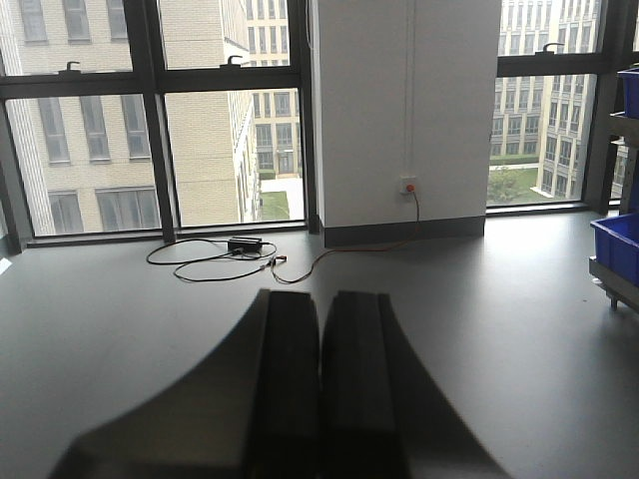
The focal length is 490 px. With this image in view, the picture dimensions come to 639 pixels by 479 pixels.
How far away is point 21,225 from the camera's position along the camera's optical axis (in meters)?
2.523

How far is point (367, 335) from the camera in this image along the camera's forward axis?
0.096m

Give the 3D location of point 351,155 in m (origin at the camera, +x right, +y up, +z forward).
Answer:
(0.208, 0.304, 2.382)

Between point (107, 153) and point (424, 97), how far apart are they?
1614mm

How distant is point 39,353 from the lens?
168.6 centimetres

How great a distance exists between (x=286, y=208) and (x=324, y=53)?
0.863 metres

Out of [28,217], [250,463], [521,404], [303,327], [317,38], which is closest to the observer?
[250,463]

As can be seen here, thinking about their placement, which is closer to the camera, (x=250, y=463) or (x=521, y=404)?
(x=250, y=463)

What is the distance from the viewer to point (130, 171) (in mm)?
2574

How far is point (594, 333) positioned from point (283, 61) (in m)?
1.806

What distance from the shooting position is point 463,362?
156.2cm

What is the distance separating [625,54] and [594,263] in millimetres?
1485

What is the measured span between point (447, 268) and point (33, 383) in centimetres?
164.6

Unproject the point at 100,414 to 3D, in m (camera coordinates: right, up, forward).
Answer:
(-0.589, -0.556, 1.401)

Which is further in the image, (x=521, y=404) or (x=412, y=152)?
(x=412, y=152)

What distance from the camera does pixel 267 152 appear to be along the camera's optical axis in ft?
8.575

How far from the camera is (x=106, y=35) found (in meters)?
2.374

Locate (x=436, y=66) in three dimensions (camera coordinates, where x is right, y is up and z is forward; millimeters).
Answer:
(596, 708, 2310)

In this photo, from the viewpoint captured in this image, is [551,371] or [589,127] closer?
[551,371]

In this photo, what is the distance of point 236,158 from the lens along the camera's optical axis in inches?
102.62

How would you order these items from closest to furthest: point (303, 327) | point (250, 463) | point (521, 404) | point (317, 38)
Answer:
1. point (250, 463)
2. point (303, 327)
3. point (521, 404)
4. point (317, 38)

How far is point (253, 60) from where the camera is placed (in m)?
2.478

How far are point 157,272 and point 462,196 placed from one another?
153.9cm
